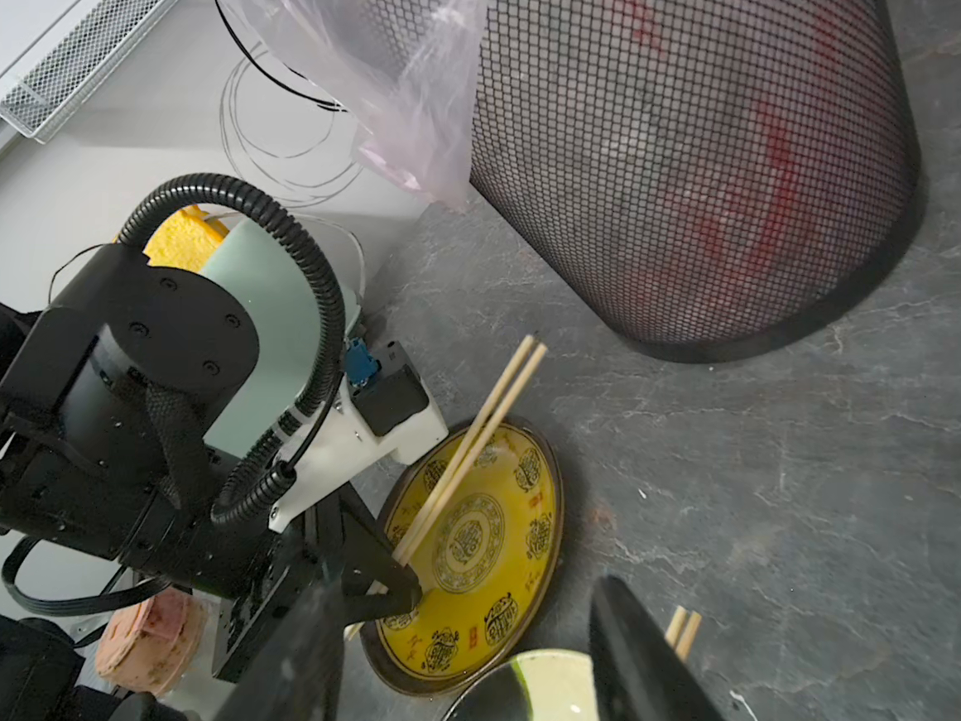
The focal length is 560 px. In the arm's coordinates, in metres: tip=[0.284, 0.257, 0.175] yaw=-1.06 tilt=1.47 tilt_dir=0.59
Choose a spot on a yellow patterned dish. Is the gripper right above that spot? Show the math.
Yellow patterned dish: pixel (487, 554)
Spot straight below the gripper: below the picture
Offset right in the picture ≈ -0.114 m
Offset up in the picture ≈ 0.130 m
Picture right, in the arm's axes = (cos(yaw), sin(yaw)) = (cos(-1.06), sin(-1.06)) = (0.489, -0.872)
Picture up, in the arm's axes = (-sin(yaw), cos(yaw)) = (0.872, 0.489)
Move = offset right · picture right + offset up · picture up = -0.114 · (0.489, -0.872) + 0.130 · (0.872, 0.489) = (0.058, 0.163) m
Target = tip + move = (0.284, 0.257) + (0.058, 0.163) = (0.342, 0.420) m
Distance to move = √(0.058² + 0.163²) = 0.173 m
Lined up (within 0.02 m)? 0.173 ≥ 0.02, so no
